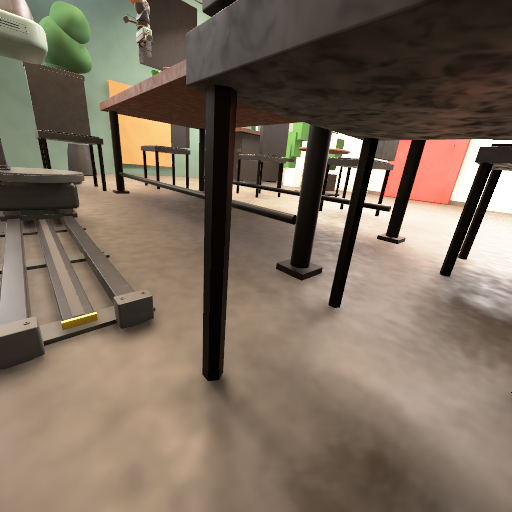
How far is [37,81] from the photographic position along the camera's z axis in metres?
2.150

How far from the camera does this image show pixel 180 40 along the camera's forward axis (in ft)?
15.740

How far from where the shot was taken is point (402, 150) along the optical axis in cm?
484.7

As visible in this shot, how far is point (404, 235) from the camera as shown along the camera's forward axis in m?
1.647

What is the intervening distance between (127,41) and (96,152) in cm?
198.2

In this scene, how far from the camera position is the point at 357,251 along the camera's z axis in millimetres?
1201

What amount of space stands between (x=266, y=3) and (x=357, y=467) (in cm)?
48.9

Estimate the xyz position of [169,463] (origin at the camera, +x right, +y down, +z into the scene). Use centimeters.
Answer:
(-10.4, 25.0, 29.5)

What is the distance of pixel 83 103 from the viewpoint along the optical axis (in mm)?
2396

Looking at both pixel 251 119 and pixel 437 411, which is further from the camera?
pixel 251 119

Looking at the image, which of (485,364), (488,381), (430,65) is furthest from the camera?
(485,364)

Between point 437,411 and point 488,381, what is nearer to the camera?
point 437,411

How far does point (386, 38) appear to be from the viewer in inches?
5.96

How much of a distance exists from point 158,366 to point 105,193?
7.701 feet

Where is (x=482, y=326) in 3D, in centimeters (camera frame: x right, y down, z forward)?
(59.9, 18.7, 64.8)

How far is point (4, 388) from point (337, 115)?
0.642 m

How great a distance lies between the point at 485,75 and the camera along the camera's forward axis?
189 millimetres

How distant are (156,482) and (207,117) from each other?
0.423 m

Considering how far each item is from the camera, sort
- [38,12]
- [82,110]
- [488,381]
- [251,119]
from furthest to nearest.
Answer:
[38,12] → [82,110] → [251,119] → [488,381]

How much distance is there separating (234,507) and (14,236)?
1.093 m

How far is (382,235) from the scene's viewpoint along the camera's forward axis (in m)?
1.473

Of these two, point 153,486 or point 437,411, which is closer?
point 153,486

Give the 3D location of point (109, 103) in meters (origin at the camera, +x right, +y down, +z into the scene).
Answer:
(-1.160, -1.208, 1.939)
